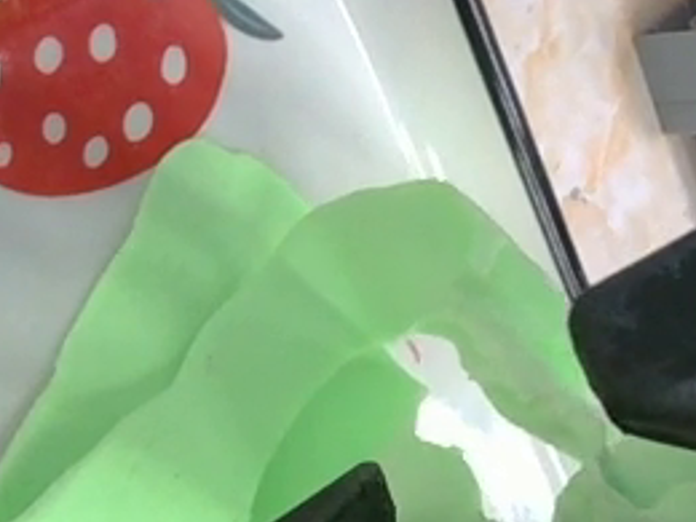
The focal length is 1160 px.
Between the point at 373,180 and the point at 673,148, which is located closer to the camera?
the point at 373,180

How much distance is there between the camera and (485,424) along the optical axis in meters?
0.265

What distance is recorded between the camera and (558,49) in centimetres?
28.4

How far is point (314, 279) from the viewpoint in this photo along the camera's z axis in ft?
0.741

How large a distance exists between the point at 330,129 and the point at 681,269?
0.154m

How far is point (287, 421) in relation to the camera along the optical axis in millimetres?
221

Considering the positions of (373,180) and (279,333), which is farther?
(373,180)

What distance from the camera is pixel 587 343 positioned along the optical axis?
90mm

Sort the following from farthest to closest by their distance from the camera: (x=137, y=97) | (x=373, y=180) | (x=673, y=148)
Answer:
1. (x=673, y=148)
2. (x=373, y=180)
3. (x=137, y=97)

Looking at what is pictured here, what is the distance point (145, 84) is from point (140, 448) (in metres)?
0.062

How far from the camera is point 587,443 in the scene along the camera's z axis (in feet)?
0.492

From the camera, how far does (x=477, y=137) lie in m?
0.253

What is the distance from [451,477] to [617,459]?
22 millimetres

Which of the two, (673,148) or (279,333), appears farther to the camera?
(673,148)

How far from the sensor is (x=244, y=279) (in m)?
0.225

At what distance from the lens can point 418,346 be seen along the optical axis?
25.2 centimetres

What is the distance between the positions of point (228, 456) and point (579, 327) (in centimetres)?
12.8

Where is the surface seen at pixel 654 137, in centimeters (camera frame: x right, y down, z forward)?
(8.2, -3.4, 30.8)

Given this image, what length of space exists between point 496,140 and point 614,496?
0.443 feet

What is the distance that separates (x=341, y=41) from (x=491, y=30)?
31 millimetres

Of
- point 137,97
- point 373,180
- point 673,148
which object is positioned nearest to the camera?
point 137,97

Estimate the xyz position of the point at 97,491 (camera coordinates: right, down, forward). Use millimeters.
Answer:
(-38, 37, 199)

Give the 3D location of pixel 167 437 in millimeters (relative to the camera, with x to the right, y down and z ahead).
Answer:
(-29, 30, 206)
